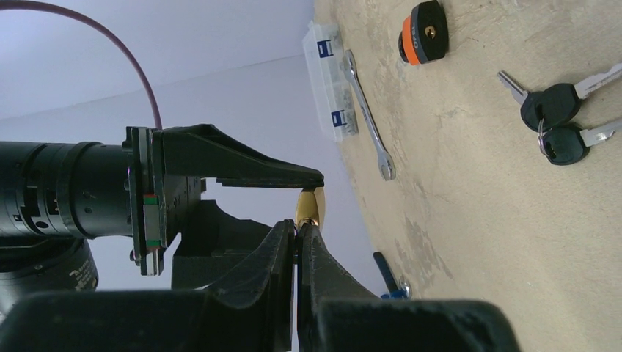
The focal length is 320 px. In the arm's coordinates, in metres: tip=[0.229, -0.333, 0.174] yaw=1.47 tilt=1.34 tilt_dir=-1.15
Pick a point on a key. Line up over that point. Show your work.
Key: pixel (568, 141)
Spot straight below the gripper: (604, 149)
Error right in the picture ≈ -0.010 m
Error up in the picture ≈ -0.009 m (measured parallel to the ground, though from here the point appears above the landing spot)
Picture right, in the arm's axes = (cos(yaw), sin(yaw)) = (cos(1.47), sin(1.47)) = (0.101, 0.995)
Picture up, in the arm's axes = (-sin(yaw), cos(yaw)) = (-0.995, 0.101)
Move = error right * picture right + error up * picture up = -0.010 * (0.101, 0.995) + (-0.009) * (-0.995, 0.101) = (0.008, -0.011) m
Target = tip + move = (0.229, -0.333) + (0.008, -0.011) = (0.237, -0.344) m
Length of the move = sqrt(0.008^2 + (-0.011)^2) = 0.014 m
Already lined up (within 0.02 m)? 0.014 < 0.02, so yes
